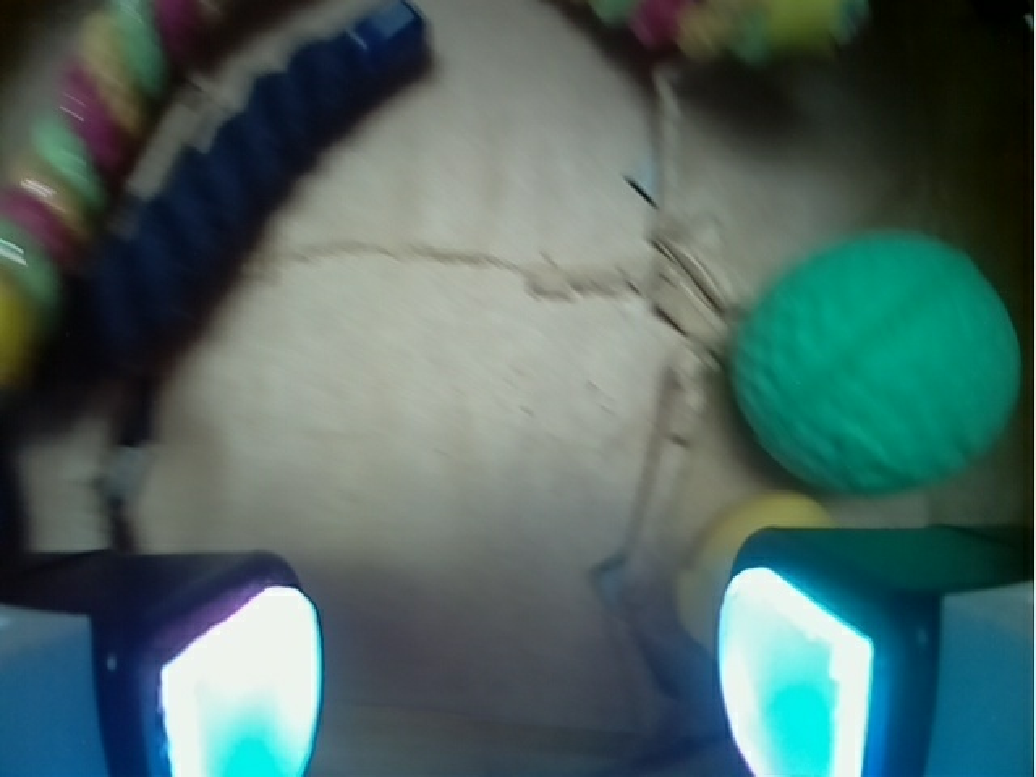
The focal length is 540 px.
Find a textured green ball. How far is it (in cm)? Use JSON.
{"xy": [879, 356], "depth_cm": 10.4}
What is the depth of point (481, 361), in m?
0.153
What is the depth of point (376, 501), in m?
0.149
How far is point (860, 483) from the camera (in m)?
0.112
